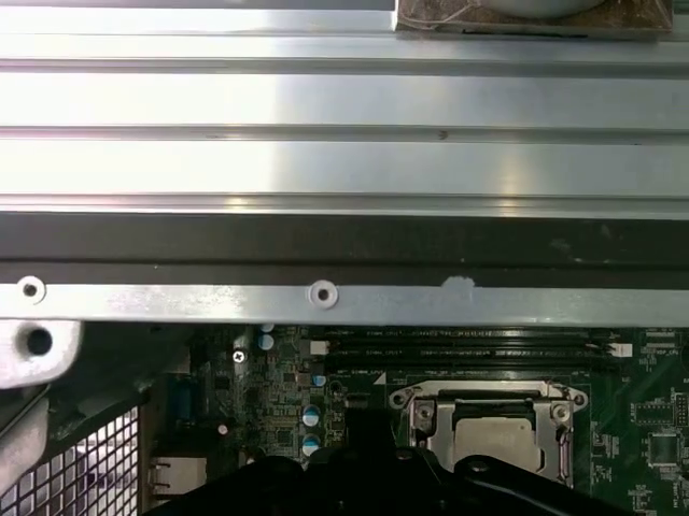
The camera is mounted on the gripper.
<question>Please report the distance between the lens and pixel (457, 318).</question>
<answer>2.9 inches</answer>
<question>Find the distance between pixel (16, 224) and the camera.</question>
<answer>2.8 inches</answer>
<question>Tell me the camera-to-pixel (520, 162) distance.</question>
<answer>9.9 inches</answer>
